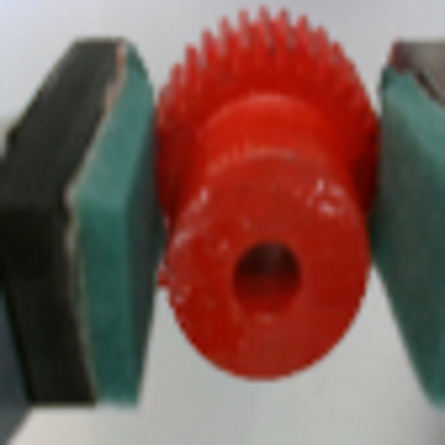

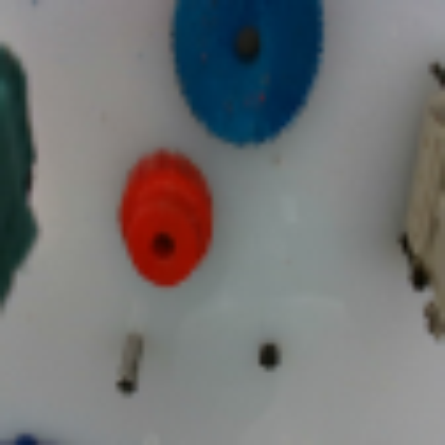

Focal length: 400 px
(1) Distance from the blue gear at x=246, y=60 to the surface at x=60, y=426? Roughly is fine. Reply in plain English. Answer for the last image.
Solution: About 338 mm, straight-line.
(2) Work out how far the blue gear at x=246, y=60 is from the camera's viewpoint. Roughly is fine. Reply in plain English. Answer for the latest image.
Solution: It's roughly 199 mm from the lens.
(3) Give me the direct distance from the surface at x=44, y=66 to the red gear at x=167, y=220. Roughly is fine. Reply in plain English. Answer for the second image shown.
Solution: ~129 mm
